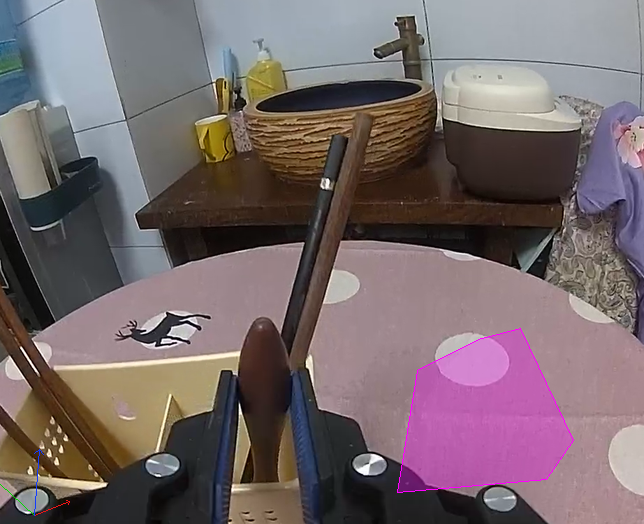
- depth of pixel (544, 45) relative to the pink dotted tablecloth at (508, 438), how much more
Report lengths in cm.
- 57.3cm.
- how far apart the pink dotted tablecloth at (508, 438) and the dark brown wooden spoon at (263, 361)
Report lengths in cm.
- 26.4cm.
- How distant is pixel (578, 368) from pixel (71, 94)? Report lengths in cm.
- 98.9cm.
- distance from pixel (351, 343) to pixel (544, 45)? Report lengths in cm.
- 93.0cm.
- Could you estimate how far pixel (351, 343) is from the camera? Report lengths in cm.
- 41.3cm.
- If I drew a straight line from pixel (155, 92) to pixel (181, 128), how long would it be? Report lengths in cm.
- 12.8cm.
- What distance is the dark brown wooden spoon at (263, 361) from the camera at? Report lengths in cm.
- 11.8cm.
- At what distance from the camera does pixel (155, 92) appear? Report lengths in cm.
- 85.9cm.
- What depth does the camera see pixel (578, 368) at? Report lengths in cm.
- 33.9cm.
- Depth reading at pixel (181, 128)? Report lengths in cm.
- 97.0cm.
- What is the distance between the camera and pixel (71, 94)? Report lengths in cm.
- 76.0cm.
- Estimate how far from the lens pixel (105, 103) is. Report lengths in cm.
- 75.9cm.
